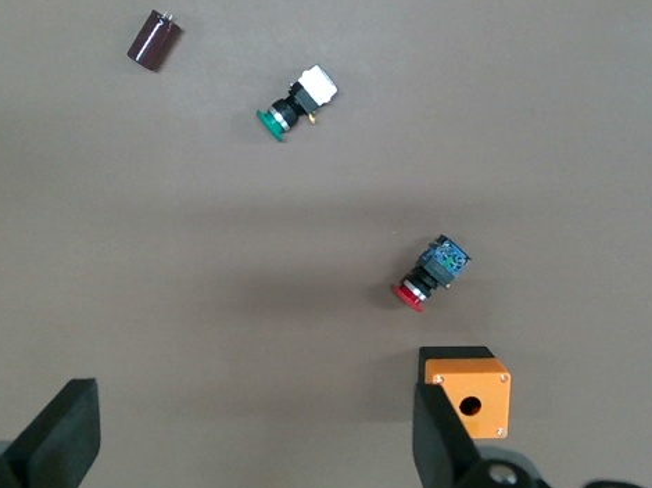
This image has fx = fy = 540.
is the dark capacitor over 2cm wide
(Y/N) Y
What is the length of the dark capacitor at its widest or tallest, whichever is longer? The length of the dark capacitor is about 5.4cm.
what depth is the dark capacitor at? The scene depth at the dark capacitor is 51.0cm.
